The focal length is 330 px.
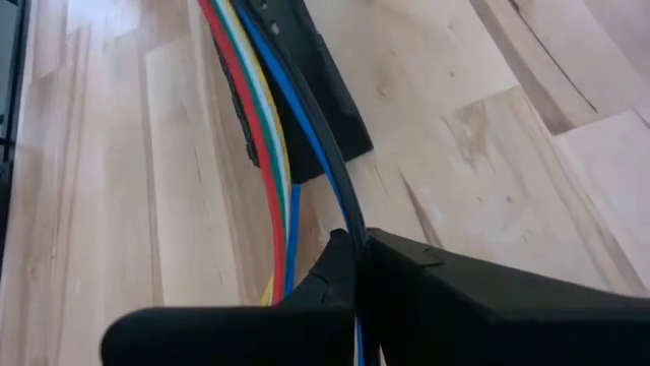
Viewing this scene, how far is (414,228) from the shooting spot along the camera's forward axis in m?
0.160

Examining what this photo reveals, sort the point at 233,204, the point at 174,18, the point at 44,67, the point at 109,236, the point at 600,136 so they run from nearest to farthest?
the point at 600,136
the point at 233,204
the point at 109,236
the point at 174,18
the point at 44,67

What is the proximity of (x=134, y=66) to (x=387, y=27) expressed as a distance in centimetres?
19.5

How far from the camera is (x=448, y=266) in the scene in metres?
0.063

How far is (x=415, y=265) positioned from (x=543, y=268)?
107 mm

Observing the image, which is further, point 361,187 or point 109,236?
point 109,236

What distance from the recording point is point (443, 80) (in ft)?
0.575

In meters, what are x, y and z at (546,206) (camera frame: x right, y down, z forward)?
(0.098, 0.010, 0.145)

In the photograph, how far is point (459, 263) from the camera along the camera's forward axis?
6.5cm

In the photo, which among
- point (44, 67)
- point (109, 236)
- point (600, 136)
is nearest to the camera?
point (600, 136)

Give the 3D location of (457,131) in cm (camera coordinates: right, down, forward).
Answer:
(6.6, -2.7, 16.6)

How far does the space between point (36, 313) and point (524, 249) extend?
0.296 meters

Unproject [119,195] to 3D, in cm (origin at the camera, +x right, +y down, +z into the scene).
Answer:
(-14.1, 0.7, 22.3)

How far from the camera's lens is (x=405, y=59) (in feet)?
0.609

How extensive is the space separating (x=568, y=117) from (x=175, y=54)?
9.91 inches

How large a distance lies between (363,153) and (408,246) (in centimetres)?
9.9

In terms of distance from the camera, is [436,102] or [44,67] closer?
[436,102]

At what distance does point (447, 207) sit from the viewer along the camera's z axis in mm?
158

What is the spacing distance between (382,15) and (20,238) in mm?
299

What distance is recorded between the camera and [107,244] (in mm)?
215

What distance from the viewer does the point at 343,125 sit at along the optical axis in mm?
167

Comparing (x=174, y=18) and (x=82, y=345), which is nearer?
(x=82, y=345)

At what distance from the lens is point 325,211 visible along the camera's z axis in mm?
176
